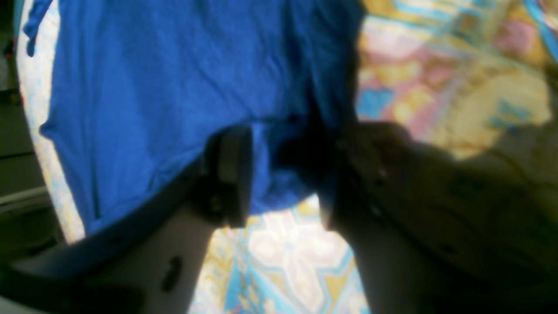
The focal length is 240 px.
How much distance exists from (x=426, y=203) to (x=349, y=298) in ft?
0.256

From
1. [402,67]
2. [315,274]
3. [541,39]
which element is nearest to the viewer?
[541,39]

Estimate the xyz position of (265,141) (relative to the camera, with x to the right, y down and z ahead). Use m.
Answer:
(-0.008, -0.008, 0.129)

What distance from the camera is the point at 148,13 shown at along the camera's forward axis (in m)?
0.181

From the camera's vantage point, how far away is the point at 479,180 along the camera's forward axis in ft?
0.300

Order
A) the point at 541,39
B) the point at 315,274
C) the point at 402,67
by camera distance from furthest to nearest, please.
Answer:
the point at 315,274 > the point at 402,67 > the point at 541,39

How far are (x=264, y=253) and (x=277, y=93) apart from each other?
0.392ft

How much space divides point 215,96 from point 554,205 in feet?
0.535

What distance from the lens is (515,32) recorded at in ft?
0.254

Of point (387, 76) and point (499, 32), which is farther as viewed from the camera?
point (387, 76)

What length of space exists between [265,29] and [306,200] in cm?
9.2

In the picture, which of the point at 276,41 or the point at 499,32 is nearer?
the point at 499,32

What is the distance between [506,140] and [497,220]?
0.031m

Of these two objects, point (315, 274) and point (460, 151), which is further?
point (315, 274)

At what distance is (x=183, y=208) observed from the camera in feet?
0.236

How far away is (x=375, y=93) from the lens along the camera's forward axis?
10.7 centimetres

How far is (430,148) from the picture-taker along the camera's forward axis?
0.099 m

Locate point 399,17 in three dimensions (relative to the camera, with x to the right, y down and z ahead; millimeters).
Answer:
(49, -57, 97)

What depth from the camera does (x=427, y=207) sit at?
10.4 centimetres

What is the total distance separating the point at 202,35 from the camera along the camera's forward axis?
0.149m

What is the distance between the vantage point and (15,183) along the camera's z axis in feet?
4.709

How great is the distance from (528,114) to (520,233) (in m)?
0.044

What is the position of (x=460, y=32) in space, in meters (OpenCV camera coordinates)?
(0.066, -0.045, 0.086)
